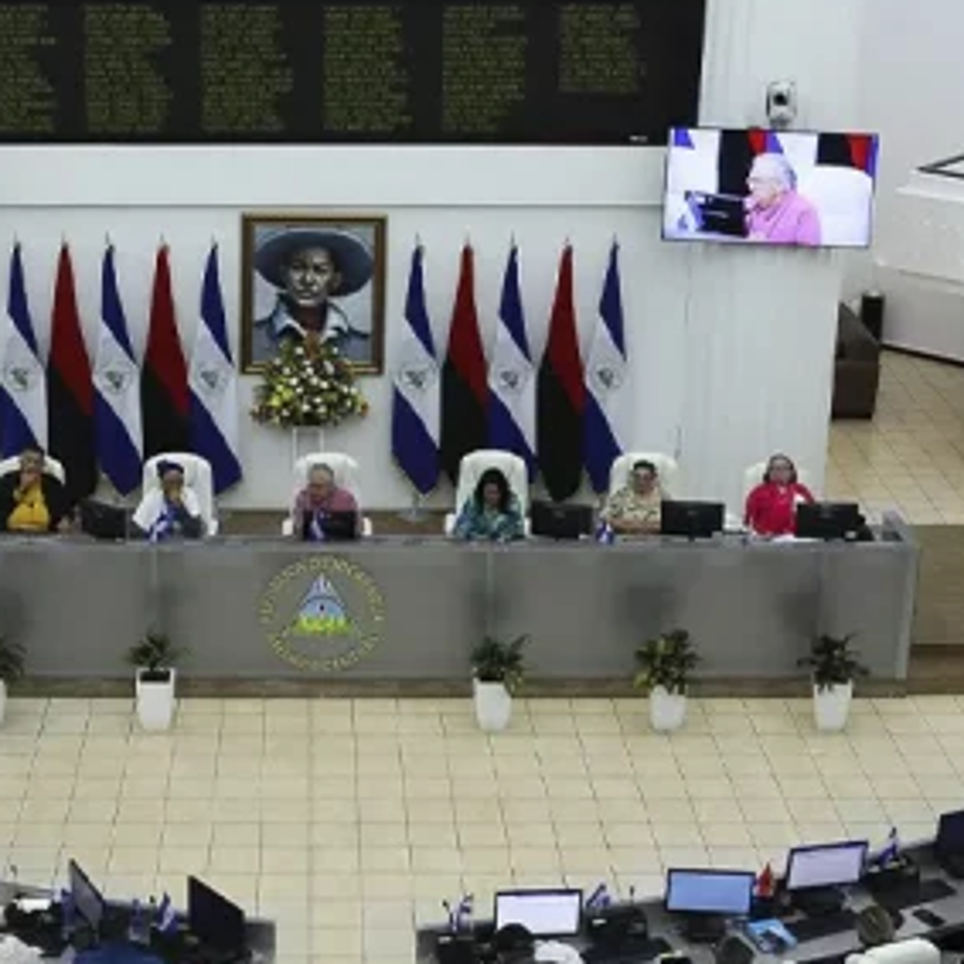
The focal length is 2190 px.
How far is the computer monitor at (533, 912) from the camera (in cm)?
1022.7
